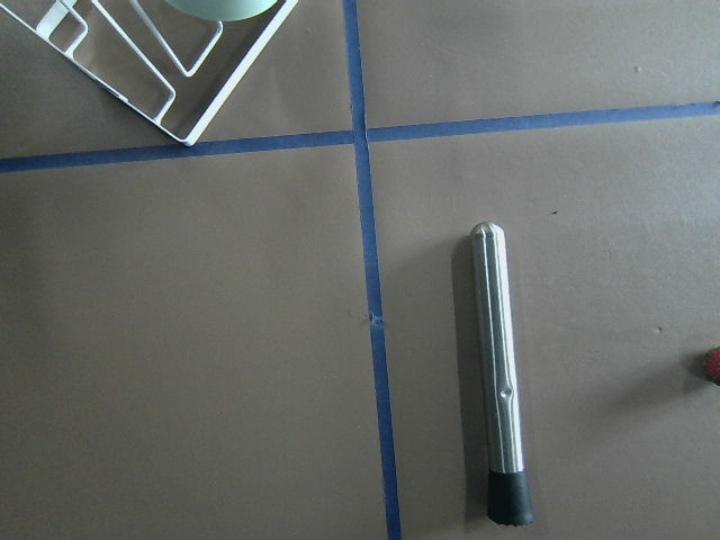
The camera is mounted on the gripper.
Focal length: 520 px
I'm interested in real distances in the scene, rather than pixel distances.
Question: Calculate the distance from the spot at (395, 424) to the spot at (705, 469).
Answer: They're about 0.23 metres apart.

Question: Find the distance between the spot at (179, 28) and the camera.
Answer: That's 0.37 metres.

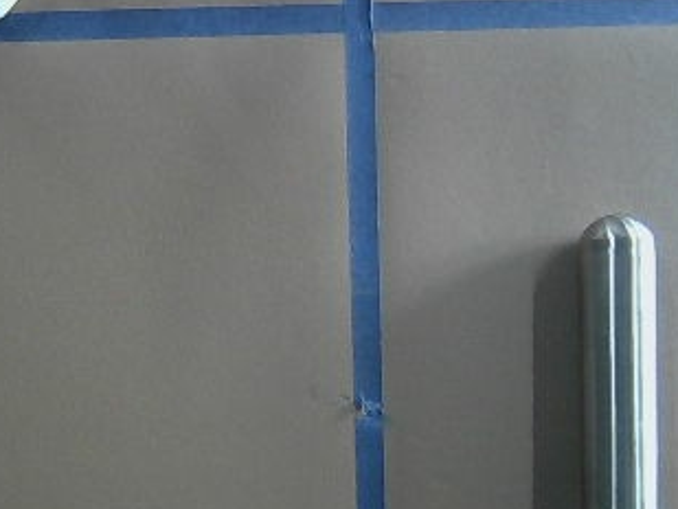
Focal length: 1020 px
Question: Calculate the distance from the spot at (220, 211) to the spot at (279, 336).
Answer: They're about 0.05 metres apart.

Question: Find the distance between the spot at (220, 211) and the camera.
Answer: That's 0.35 metres.

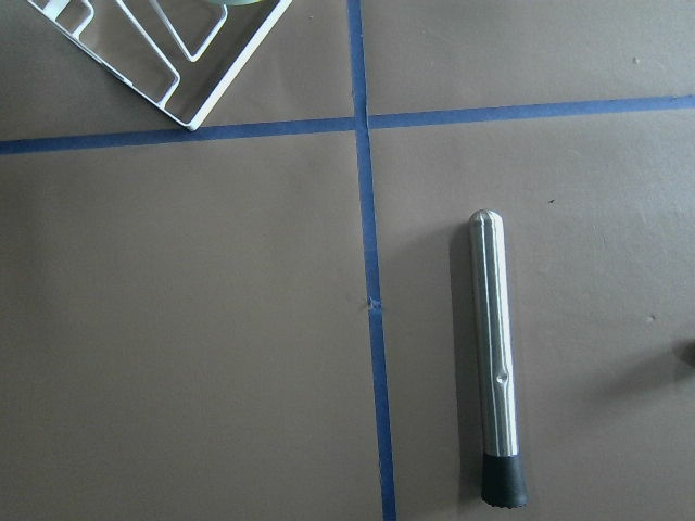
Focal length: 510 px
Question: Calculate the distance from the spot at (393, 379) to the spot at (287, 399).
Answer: They're about 0.08 metres apart.

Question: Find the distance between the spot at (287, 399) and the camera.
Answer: That's 0.37 metres.

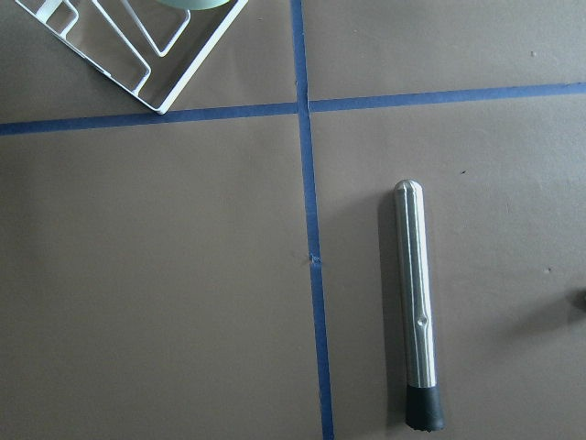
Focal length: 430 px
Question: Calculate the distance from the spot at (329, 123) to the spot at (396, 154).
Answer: They're about 0.06 metres apart.

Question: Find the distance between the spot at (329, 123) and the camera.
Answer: That's 0.37 metres.

